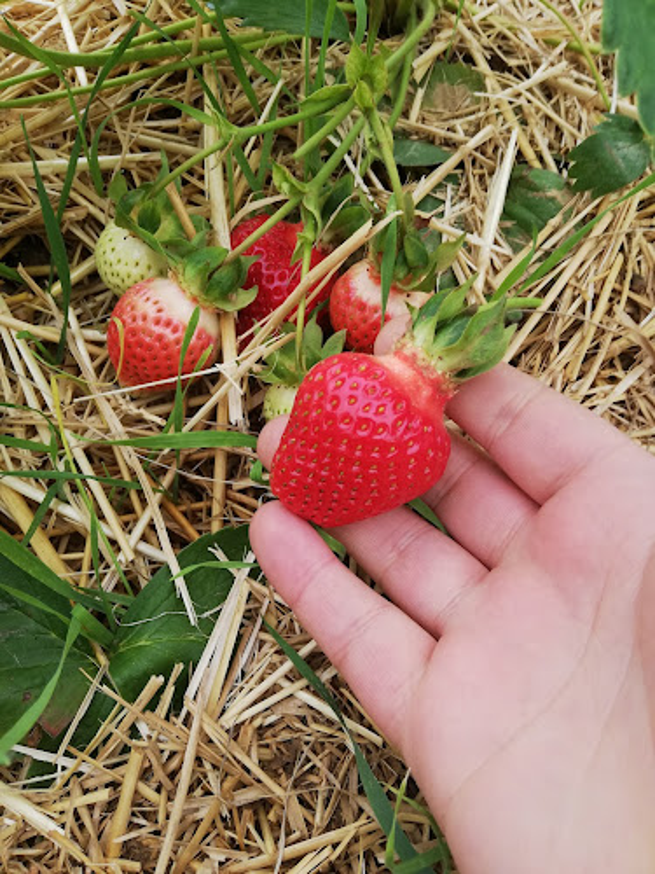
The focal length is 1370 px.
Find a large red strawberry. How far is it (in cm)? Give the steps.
Location: (383, 415)
Opposite edges: (292, 509), (498, 299)
Size in pixels = √((498 − 292)² + (509 − 299)²) = 294 px
Physical size ≈ 6.3 cm
Depth = focal length × physical size / size in pixels = 1370 × 6.3 / 294 = 29.4 cm
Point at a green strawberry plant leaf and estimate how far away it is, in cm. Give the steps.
Location: (166, 623)
Opposite edges: (75, 742), (245, 525)
Size in pixels = √((245 − 75)² + (742 − 525)²) = 276 px
Physical size ≈ 6.5 cm
Depth = focal length × physical size / size in pixels = 1370 × 6.5 / 276 = 32.3 cm
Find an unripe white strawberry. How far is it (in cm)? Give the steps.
Location: (126, 259)
Opposite edges: (96, 243), (165, 275)
Size in pixels = √((165 − 96)² + (275 − 243)²) = 76 px
Physical size ≈ 1.8 cm
Depth = focal length × physical size / size in pixels = 1370 × 1.8 / 76 = 32.4 cm
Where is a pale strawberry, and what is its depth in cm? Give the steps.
Location: (159, 334)
Opposite edges: (110, 355), (213, 312)
Size in pixels = √((213 − 110)² + (355 − 312)²) = 112 px
Physical size ≈ 2.6 cm
Depth = focal length × physical size / size in pixels = 1370 × 2.6 / 112 = 31.8 cm
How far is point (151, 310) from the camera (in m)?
0.318
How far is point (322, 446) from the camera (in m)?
0.292
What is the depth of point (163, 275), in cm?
33.2
